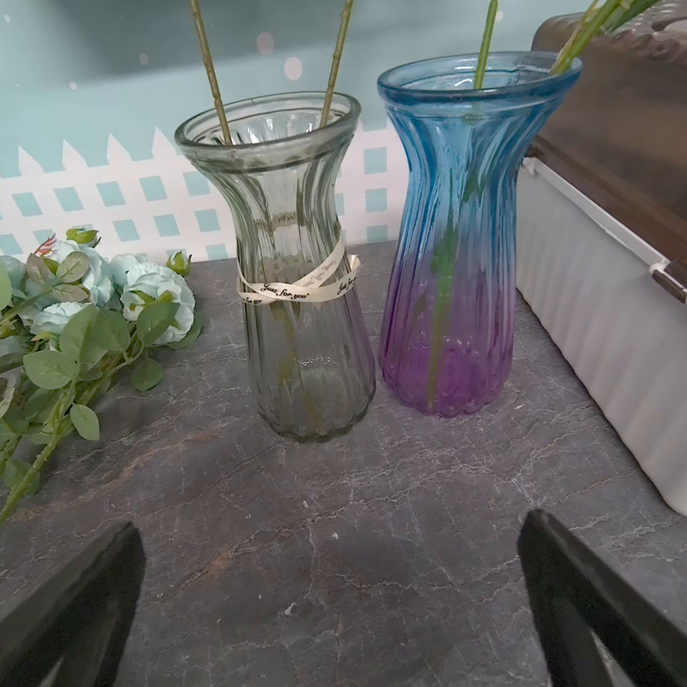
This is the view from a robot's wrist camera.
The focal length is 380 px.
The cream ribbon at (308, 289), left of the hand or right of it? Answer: left
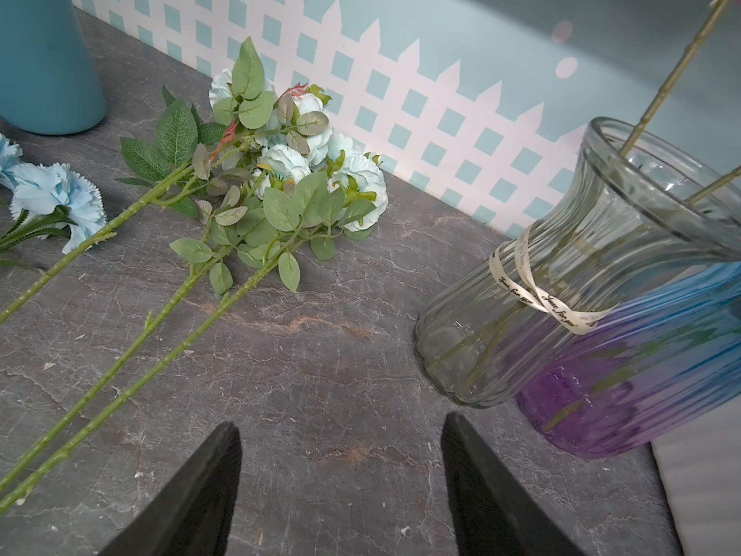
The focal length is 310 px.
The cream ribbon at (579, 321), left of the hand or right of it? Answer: right
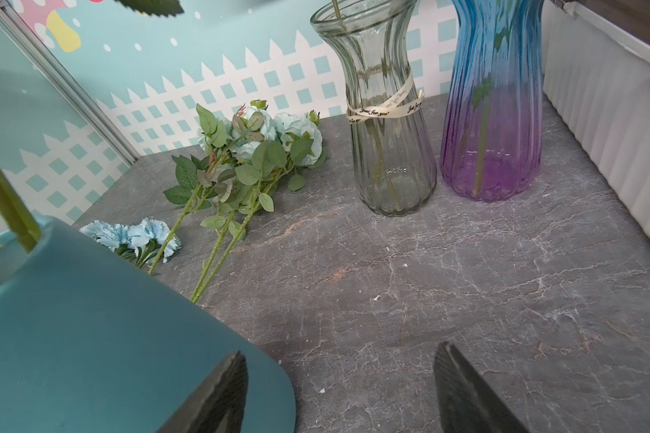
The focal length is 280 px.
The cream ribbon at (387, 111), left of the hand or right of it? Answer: right
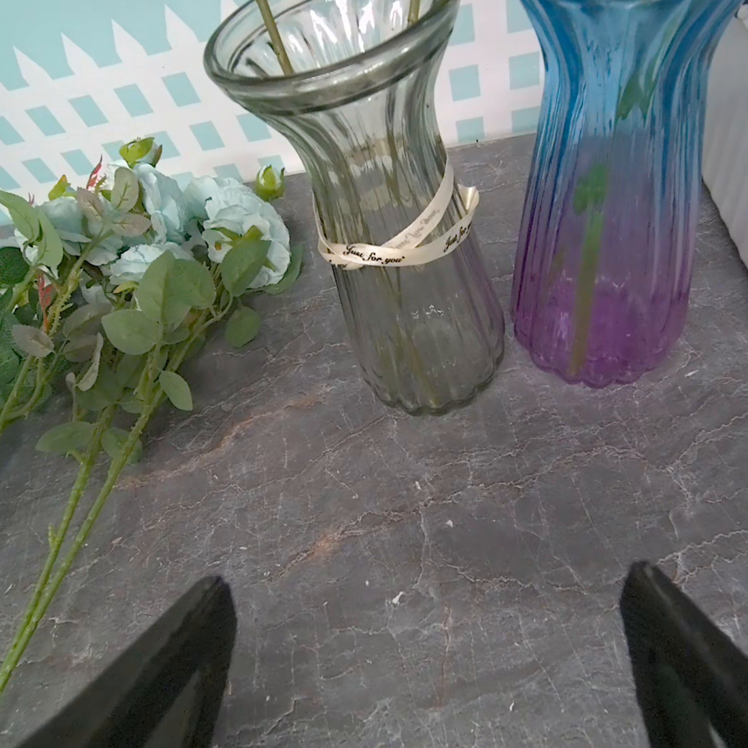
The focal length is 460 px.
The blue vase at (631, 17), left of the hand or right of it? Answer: right
